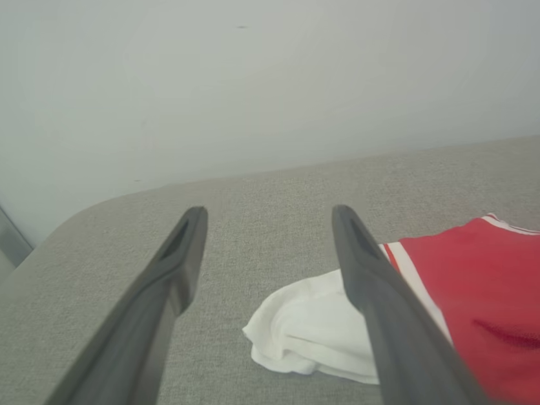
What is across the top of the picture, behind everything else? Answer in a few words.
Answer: A plain pale wall
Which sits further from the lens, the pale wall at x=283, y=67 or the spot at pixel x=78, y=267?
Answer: pale wall at x=283, y=67
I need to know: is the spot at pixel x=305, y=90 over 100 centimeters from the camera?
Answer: No.
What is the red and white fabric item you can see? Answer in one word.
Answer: Shirt
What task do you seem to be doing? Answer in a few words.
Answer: Handling or folding clothing
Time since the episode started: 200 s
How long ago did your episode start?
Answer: Your episode started 200 seconds ago.
